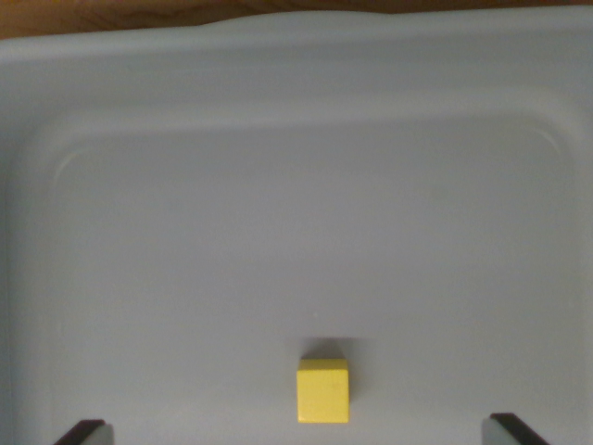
Quick sanity check: the surface at column 261, row 69 more than 33 cm out from the camera?
(A) No
(B) Yes
Answer: B
Quick sanity check: the surface at column 17, row 413 more than 30 cm out from the camera?
(A) No
(B) Yes
Answer: B
Quick sanity check: the surface at column 246, row 414 more than 36 cm out from the camera?
(A) No
(B) Yes
Answer: B
Quick sanity check: the surface at column 421, row 207 more than 40 cm out from the camera?
(A) No
(B) Yes
Answer: B
Quick sanity check: the surface at column 351, row 286 more than 90 cm out from the camera?
(A) No
(B) Yes
Answer: A
Quick sanity check: the surface at column 38, row 93 more than 30 cm out from the camera?
(A) Yes
(B) No
Answer: A
How far apart are the surface at column 38, row 93 and the surface at column 17, row 413 in real space, point to point?
(A) 28.5 cm
(B) 49.5 cm
(C) 16.4 cm
(D) 85.9 cm
Answer: A
